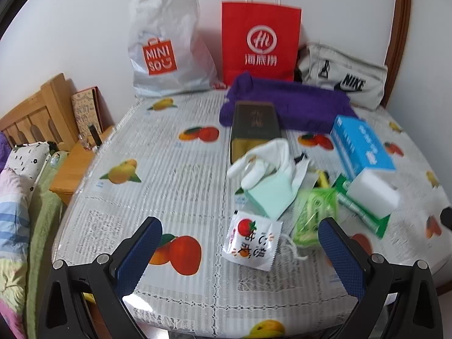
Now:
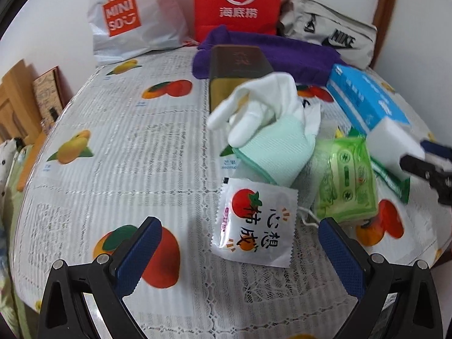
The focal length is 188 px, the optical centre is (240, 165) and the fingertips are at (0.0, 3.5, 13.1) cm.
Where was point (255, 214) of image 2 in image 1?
[251, 234]
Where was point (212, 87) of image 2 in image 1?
[233, 144]
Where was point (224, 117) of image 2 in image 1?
[238, 170]
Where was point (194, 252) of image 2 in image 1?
[211, 254]
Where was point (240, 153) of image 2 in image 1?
[248, 194]
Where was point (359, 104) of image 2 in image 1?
[350, 154]
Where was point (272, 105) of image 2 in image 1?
[272, 163]
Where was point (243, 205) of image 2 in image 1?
[244, 228]
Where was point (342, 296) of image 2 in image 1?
[307, 298]
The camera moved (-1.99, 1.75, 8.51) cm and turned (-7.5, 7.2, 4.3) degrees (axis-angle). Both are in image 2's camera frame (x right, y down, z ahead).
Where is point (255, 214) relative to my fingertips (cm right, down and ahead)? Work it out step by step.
In image 1: (251, 234)
Lens distortion: too large to triangulate
Depth by eye ≈ 13.6 cm
Right of the camera ≈ 1.1 cm
Down from the camera ≈ 3.7 cm
From the fingertips = (right, down, depth) - fingertips = (1.1, 3.7, 13.6) - (0.0, 3.5, 13.1) = (1.1, 0.2, 0.5) cm
Between the fingers? yes
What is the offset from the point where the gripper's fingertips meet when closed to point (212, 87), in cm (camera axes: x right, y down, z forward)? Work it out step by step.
In image 1: (233, 144)
Lens distortion: too large to triangulate
Depth by eye ≈ 18.6 cm
Right of the camera ≈ -3.0 cm
Down from the camera ≈ -8.3 cm
From the fingertips = (right, down, depth) - fingertips = (-3.0, -8.3, 18.6) - (0.0, 3.5, 13.1) = (-3.0, -11.8, 5.5) cm
Between the fingers? no
